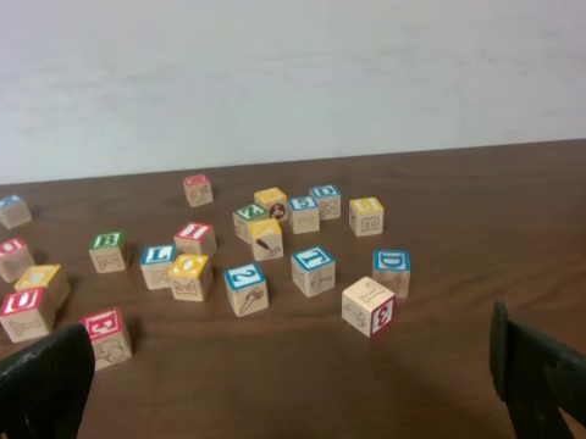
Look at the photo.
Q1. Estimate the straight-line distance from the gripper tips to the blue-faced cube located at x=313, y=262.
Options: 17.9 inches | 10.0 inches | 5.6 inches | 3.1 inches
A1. 10.0 inches

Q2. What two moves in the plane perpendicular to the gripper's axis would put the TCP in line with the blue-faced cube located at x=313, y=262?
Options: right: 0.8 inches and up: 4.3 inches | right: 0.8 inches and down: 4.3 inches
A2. right: 0.8 inches and down: 4.3 inches

